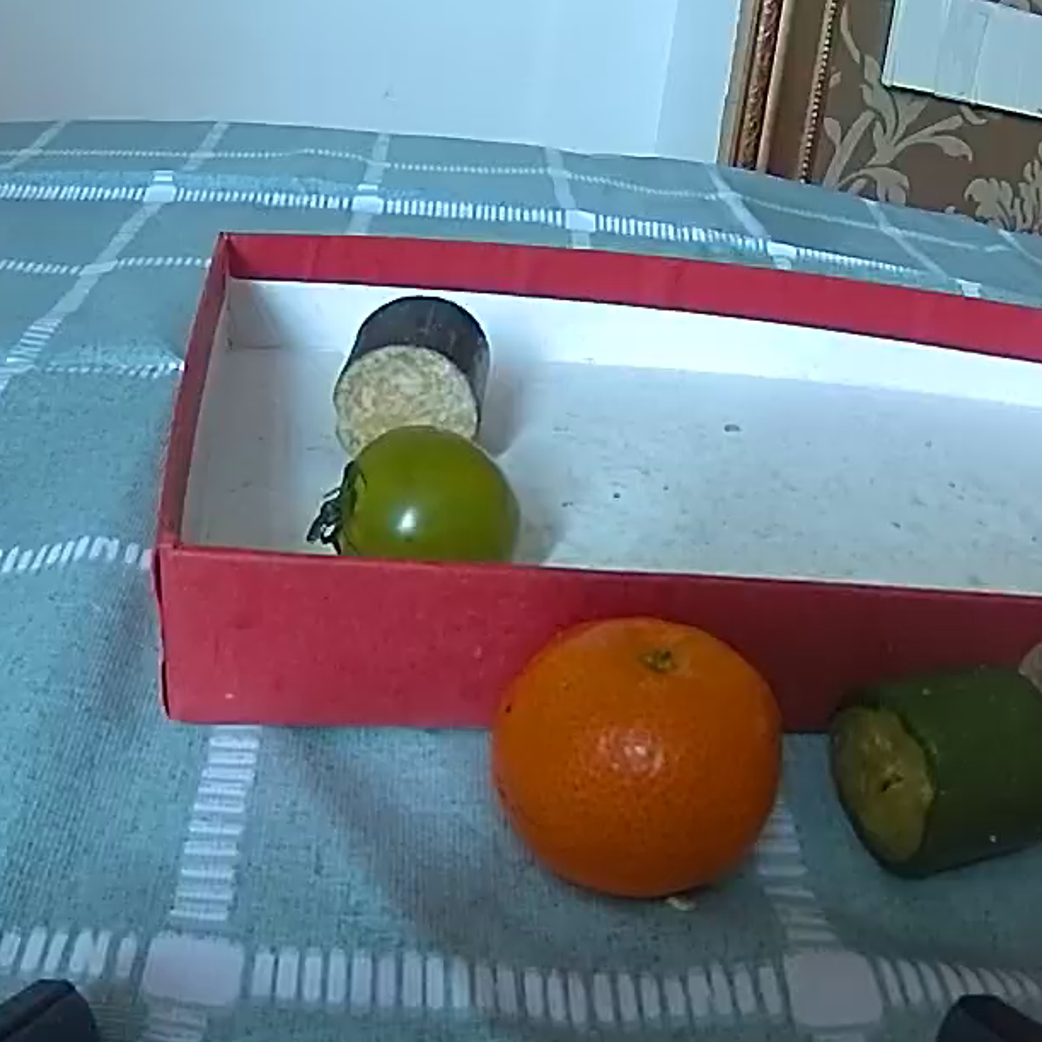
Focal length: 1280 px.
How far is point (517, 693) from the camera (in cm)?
18.6
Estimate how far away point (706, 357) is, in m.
0.37
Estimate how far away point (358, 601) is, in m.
0.20
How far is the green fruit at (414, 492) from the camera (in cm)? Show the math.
Physical size ≈ 3.2 cm
Endpoints: (340, 489), (514, 496)
Size in the image = sqrt((514 - 340)^2 + (496 - 489)^2) = 174 px
Depth = focal length * physical size / size in the image = 1280 * 3.2 / 174 = 23.5 cm
